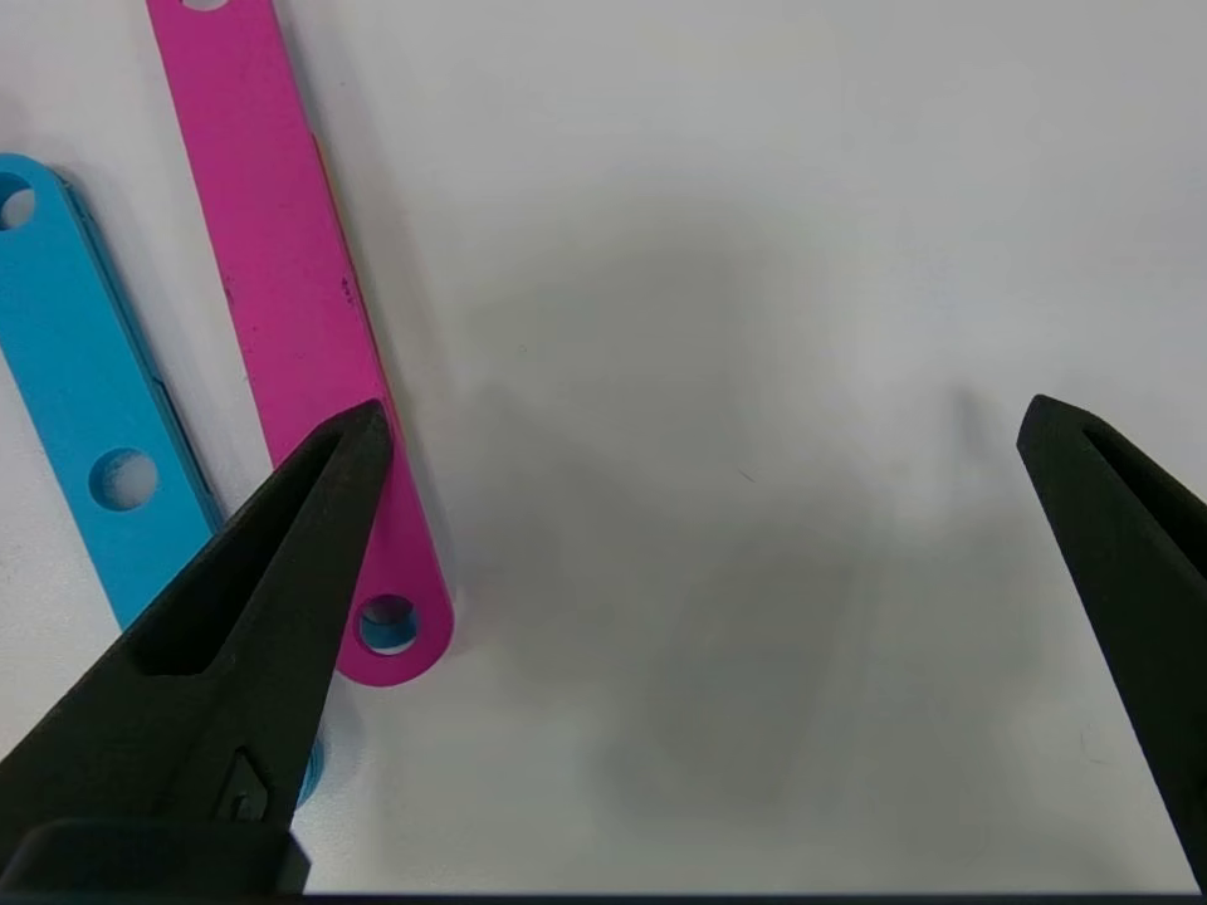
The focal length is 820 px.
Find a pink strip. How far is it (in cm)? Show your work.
Location: (282, 255)
Opposite edges: (241, 351), (367, 314)
Size in the image = √((367 − 241)² + (351 − 314)²) = 131 px
True size ≈ 2.1 cm
Depth = focal length × true size / size in the image = 820 × 2.1 / 131 = 13.1 cm
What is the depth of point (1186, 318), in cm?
16.3
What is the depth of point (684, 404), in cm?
14.8
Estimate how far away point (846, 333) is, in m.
0.154
